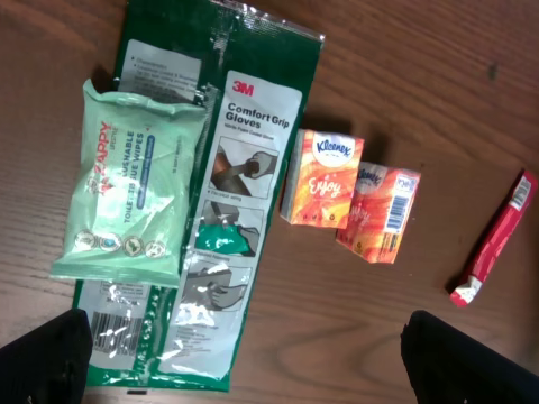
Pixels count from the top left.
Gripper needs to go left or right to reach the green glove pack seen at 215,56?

Left.

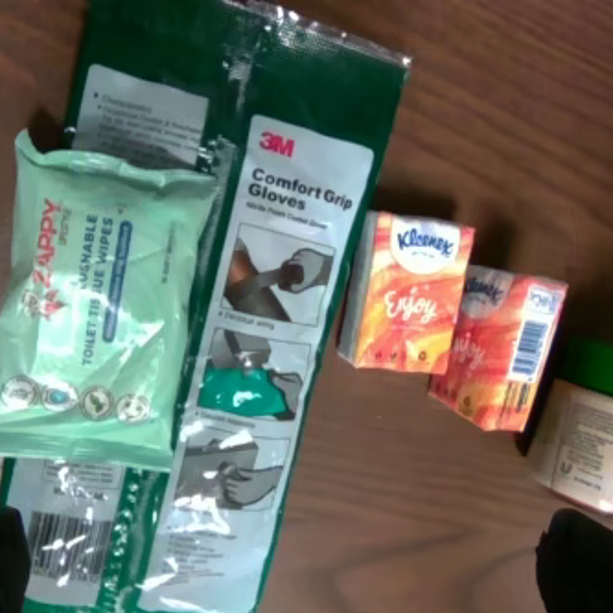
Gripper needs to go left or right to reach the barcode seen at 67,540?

Left.

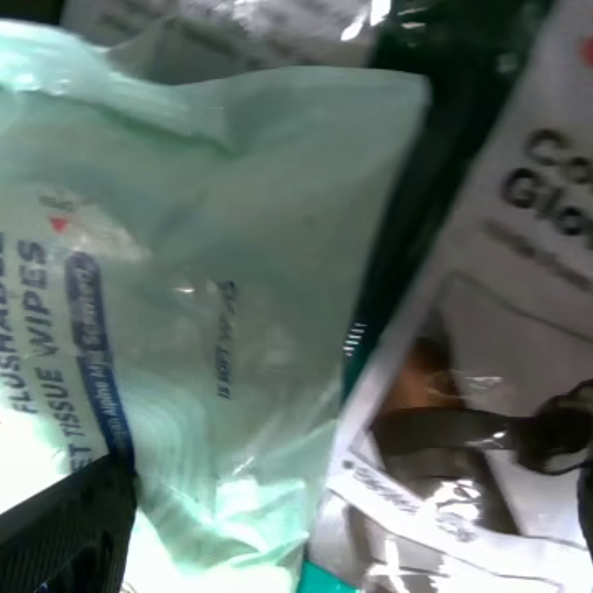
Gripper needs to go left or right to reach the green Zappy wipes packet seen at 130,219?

Left.

